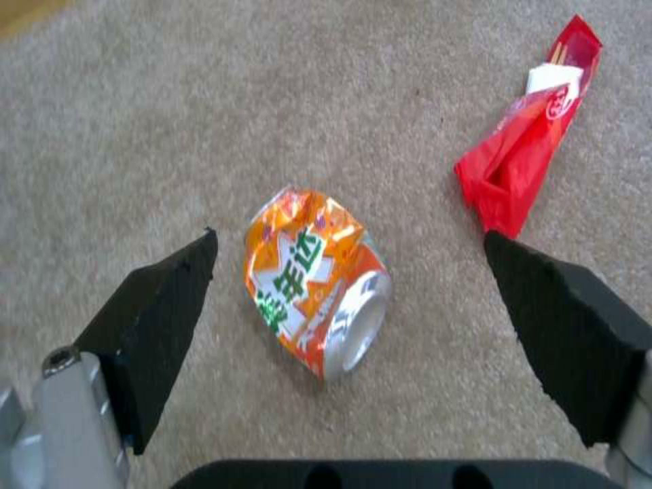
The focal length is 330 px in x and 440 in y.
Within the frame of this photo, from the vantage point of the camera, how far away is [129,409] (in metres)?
0.073

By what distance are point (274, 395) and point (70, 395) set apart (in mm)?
186

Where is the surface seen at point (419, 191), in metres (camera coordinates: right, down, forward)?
(0.085, -0.035, 0.301)

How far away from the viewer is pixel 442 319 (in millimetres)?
256

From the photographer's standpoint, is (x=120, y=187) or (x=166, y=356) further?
(x=120, y=187)

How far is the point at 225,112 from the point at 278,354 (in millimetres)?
202

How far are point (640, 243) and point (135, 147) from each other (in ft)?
1.497

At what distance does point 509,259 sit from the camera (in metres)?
0.107

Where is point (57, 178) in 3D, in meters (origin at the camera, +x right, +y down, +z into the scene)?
(-0.257, -0.046, 0.312)

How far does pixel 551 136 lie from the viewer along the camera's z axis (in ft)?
0.880

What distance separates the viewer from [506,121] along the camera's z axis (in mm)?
292

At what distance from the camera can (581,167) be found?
29.5 cm

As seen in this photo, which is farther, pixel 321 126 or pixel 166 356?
pixel 321 126

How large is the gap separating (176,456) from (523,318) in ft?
0.736

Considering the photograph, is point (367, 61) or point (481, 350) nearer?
point (481, 350)

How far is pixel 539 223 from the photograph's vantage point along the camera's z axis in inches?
10.93

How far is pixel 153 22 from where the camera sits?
0.391 meters
